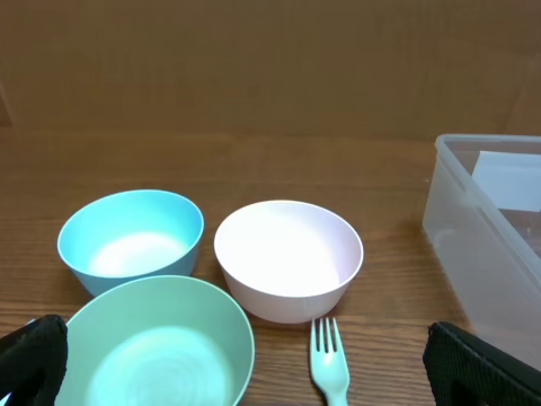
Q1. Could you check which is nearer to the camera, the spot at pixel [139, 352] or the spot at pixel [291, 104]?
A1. spot at pixel [139, 352]

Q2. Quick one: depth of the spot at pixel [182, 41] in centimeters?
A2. 51.9

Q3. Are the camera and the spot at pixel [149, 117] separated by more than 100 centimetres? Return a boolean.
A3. false

